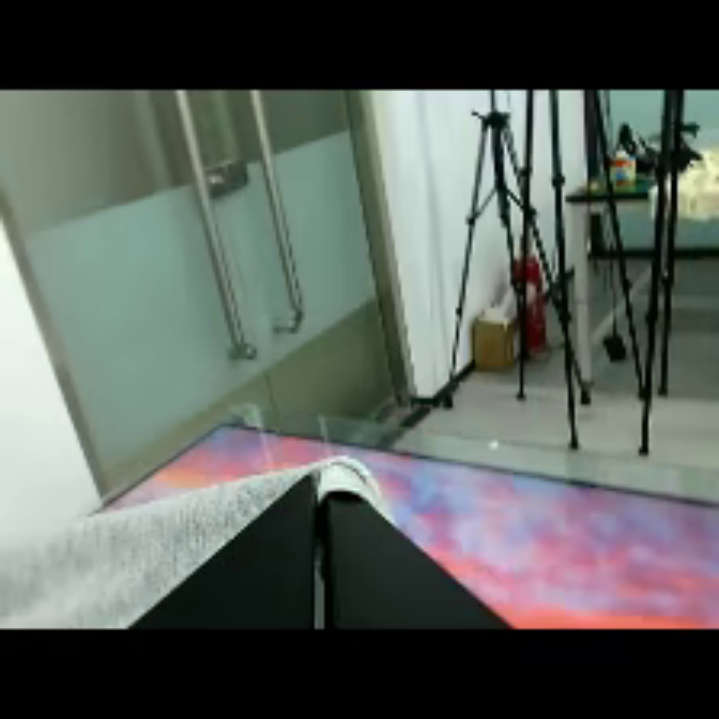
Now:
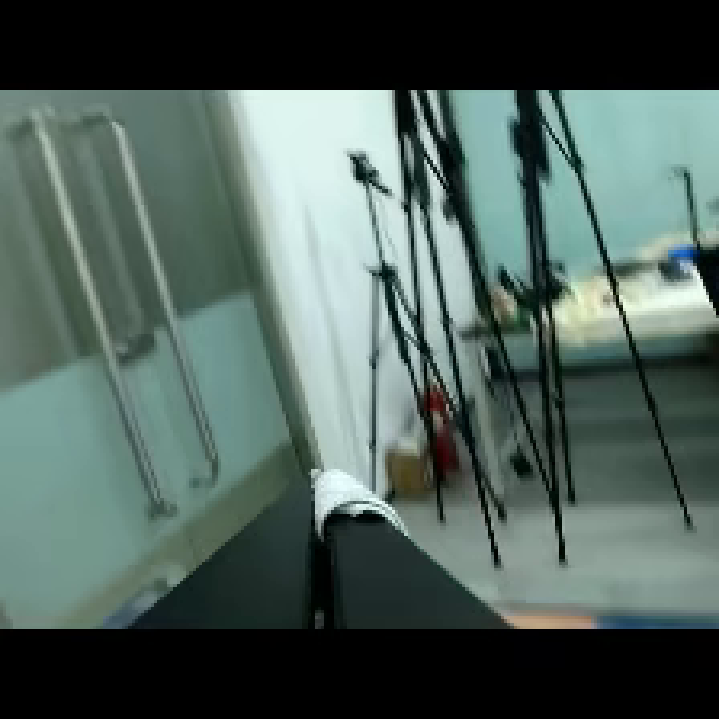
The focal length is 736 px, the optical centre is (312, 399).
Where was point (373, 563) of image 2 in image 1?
on the gripper
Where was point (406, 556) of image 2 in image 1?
on the gripper
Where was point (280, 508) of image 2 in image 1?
on the gripper
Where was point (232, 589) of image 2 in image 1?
on the gripper
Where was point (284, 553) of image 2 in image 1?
on the gripper
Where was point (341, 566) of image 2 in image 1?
on the gripper
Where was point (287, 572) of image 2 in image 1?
on the gripper
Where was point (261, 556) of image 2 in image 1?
on the gripper
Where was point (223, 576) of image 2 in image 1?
on the gripper
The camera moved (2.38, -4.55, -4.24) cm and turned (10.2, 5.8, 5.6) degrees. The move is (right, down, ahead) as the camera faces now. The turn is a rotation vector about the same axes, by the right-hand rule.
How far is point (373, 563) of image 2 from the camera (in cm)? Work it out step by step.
Match in image 1: it moves with the camera, so can't triangulate
Estimated depth ≈ 14.3 cm
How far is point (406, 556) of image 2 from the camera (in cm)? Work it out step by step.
Match in image 1: it moves with the camera, so can't triangulate
Estimated depth ≈ 14.6 cm
